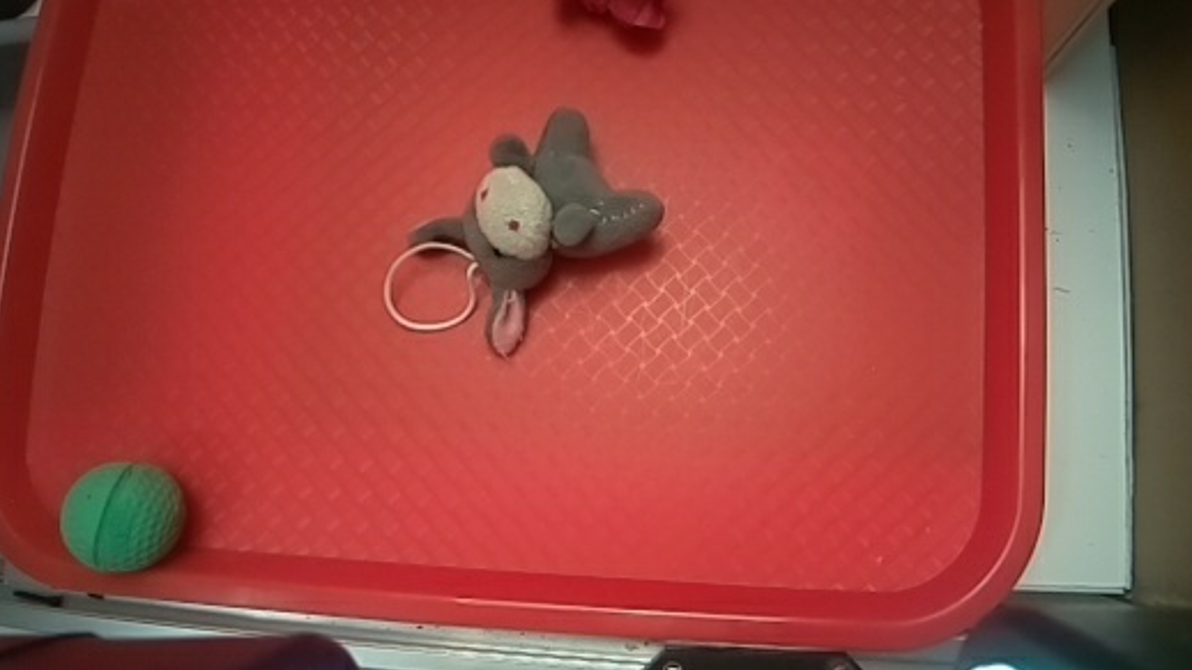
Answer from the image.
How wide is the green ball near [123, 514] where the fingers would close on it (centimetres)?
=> 4.2 centimetres.
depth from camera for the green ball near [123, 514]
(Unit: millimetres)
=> 266 millimetres.
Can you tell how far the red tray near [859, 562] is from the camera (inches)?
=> 11.5 inches.
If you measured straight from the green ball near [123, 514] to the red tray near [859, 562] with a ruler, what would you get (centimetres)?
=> 27.4 centimetres.
